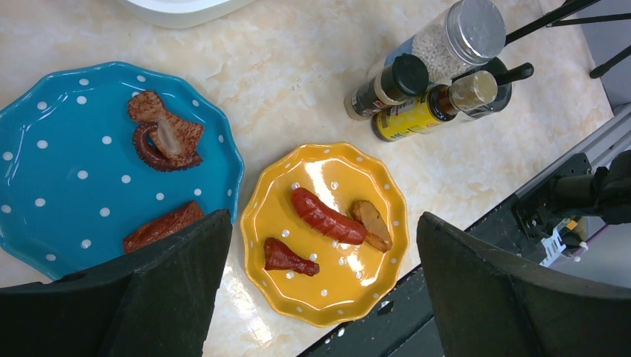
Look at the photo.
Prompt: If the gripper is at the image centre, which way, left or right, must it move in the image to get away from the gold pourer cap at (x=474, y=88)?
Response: left

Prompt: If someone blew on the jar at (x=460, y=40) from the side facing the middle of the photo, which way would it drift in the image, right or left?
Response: right

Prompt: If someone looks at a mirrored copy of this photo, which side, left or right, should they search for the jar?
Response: left

